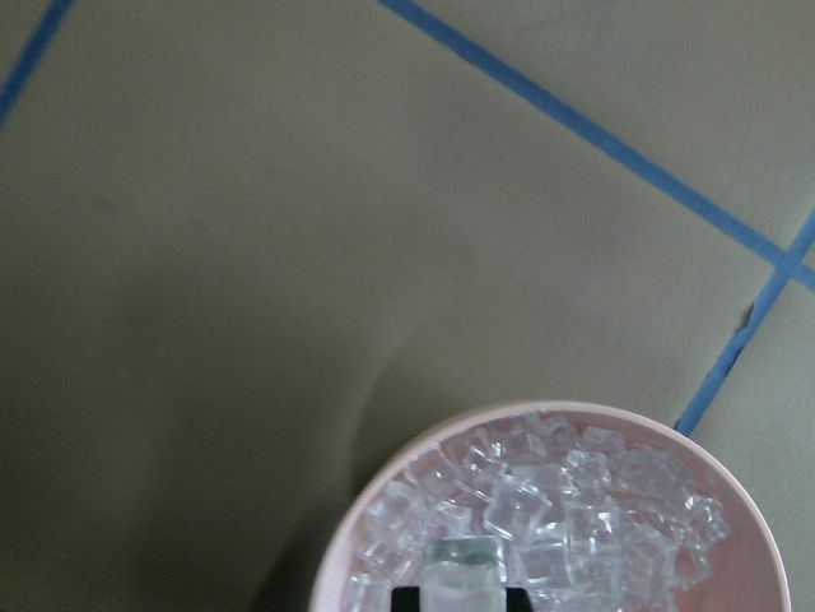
**Question:** Is the width of the ice located at <513, 515> above 1cm? Reply YES or NO.
**Answer:** YES

